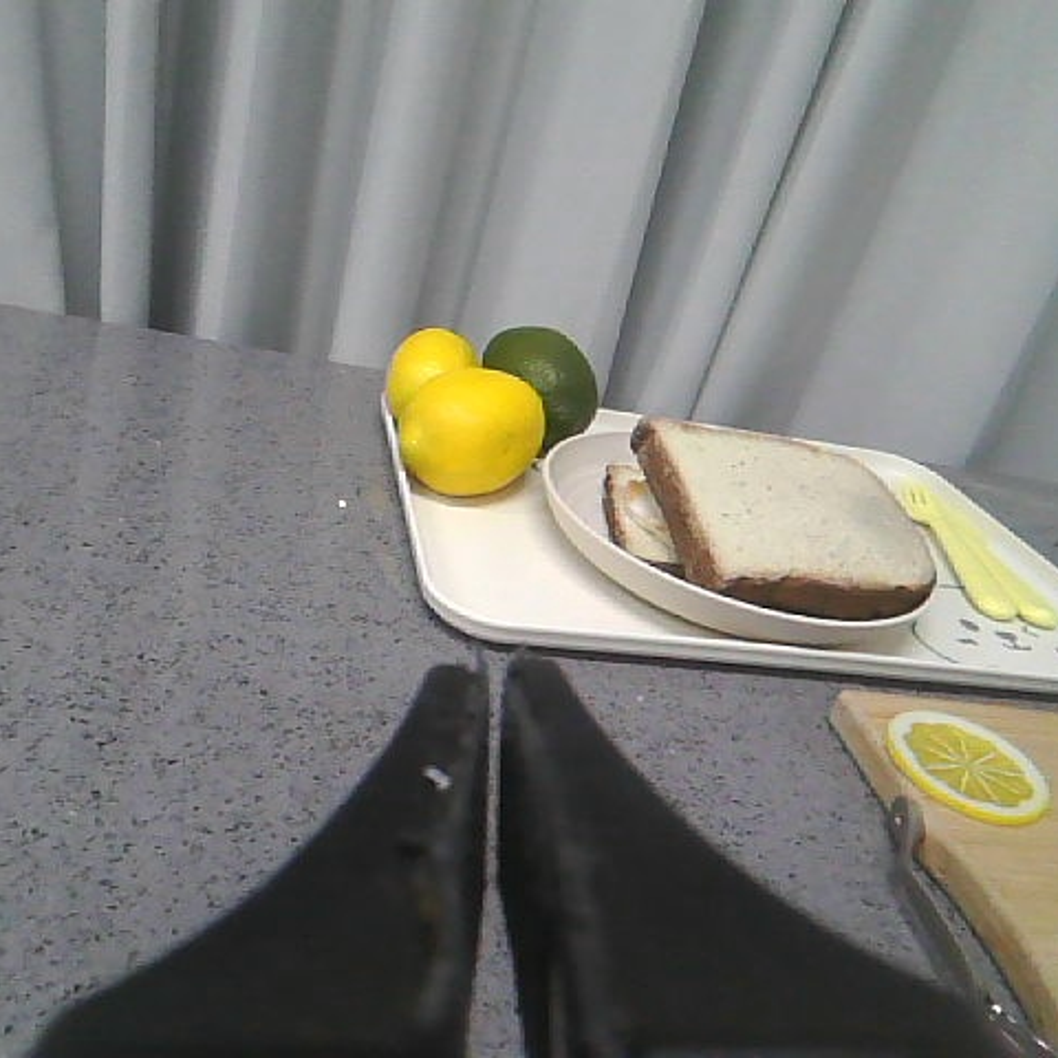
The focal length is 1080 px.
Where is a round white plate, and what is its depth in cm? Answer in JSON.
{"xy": [574, 468], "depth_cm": 59.1}
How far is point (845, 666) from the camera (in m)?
0.47
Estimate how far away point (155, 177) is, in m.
0.65
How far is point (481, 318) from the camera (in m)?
0.74
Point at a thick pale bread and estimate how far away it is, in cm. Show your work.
Location: (781, 523)
Endpoints: (653, 495), (929, 556)
Apparent size = sqrt((929 - 653)**2 + (556 - 495)**2) = 283 px
Physical size ~ 13.7 cm
Distance from the camera = focal length * physical size / apparent size = 1080 * 13.7 / 283 = 52.3 cm
